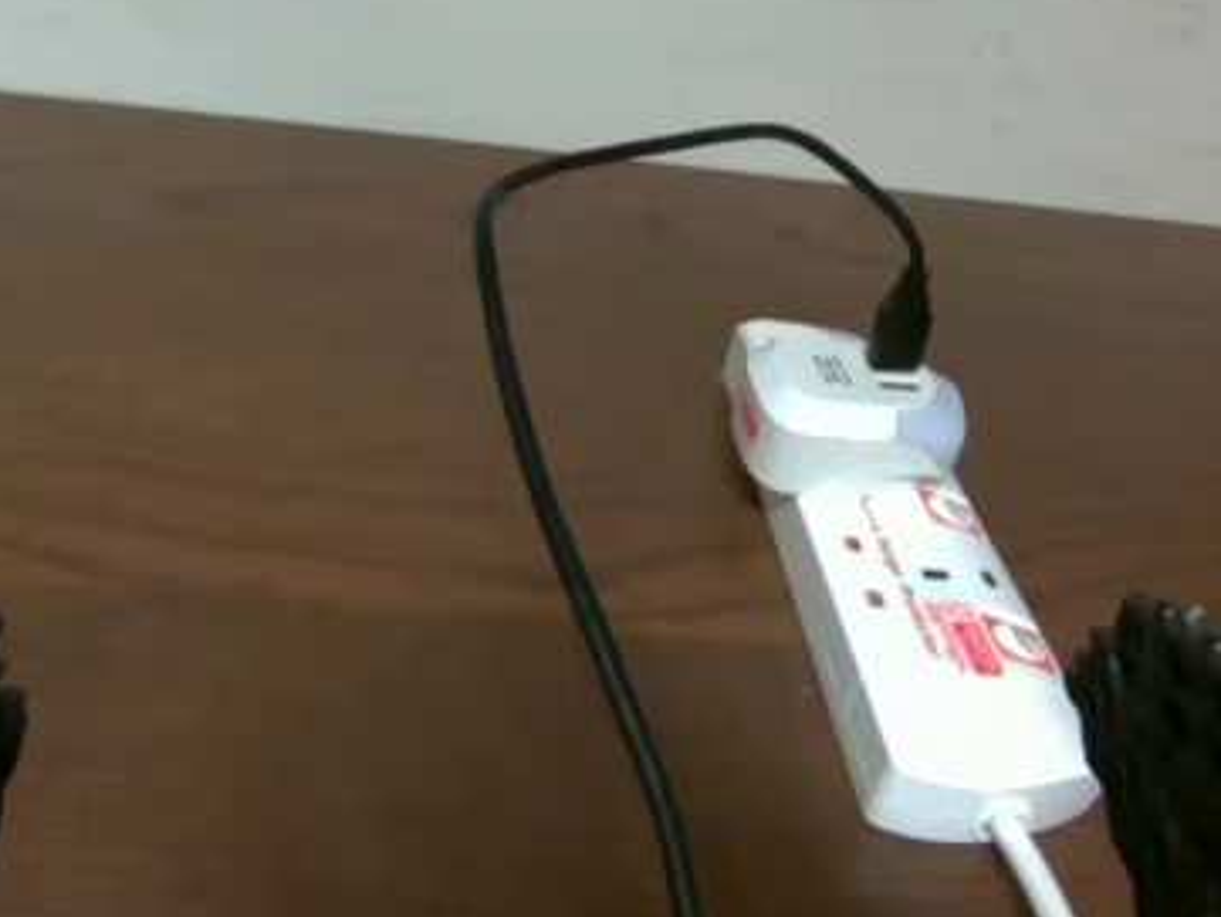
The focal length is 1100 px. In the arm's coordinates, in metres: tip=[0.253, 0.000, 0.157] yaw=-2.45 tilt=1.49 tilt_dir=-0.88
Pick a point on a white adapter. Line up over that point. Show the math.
White adapter: pixel (941, 671)
Where the gripper would land: below the image
Offset right in the image ≈ 0.128 m
Offset up in the image ≈ 0.147 m
Image right, in the arm's axes = (cos(yaw), sin(yaw)) = (cos(-2.45), sin(-2.45)) = (-0.770, -0.638)
Image up, in the arm's axes = (-sin(yaw), cos(yaw)) = (0.638, -0.770)
Move = offset right * image right + offset up * image up = 0.128 * (-0.770, -0.638) + 0.147 * (0.638, -0.770) = (-0.005, -0.195) m
Goal = tip + move = (0.253, 0.000) + (-0.005, -0.195) = (0.248, -0.195) m
Length of the move = sqrt((-0.005)^2 + (-0.195)^2) = 0.195 m
Already lined up (within 0.02 m)? 0.195 >= 0.02, so no
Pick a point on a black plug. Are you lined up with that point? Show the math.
Black plug: pixel (904, 333)
Where the gripper would land: below the image
Offset right in the image ≈ 0.140 m
Offset up in the image ≈ 0.260 m
Image right, in the arm's axes = (cos(yaw), sin(yaw)) = (cos(-2.45), sin(-2.45)) = (-0.770, -0.638)
Image up, in the arm's axes = (-sin(yaw), cos(yaw)) = (0.638, -0.770)
Move = offset right * image right + offset up * image up = 0.140 * (-0.770, -0.638) + 0.260 * (0.638, -0.770) = (0.058, -0.290) m
Goal = tip + move = (0.253, 0.000) + (0.058, -0.290) = (0.311, -0.290) m
Length of the move = sqrt(0.058^2 + (-0.290)^2) = 0.296 m
Lined up (within 0.02 m)? 0.296 >= 0.02, so no
